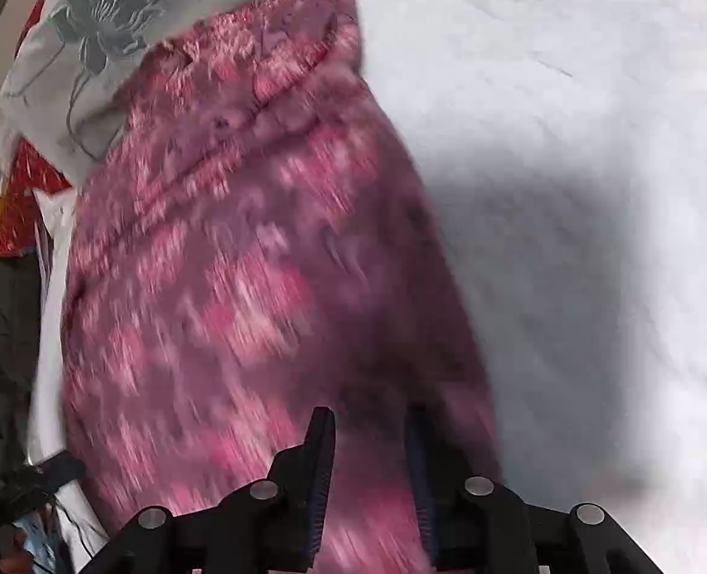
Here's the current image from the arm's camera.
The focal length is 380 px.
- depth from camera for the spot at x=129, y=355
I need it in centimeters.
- 22.3 centimeters
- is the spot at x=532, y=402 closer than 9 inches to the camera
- yes
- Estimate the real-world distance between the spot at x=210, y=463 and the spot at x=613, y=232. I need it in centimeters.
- 19.7 centimeters
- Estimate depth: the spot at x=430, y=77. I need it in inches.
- 5.6 inches
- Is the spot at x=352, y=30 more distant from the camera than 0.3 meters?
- no
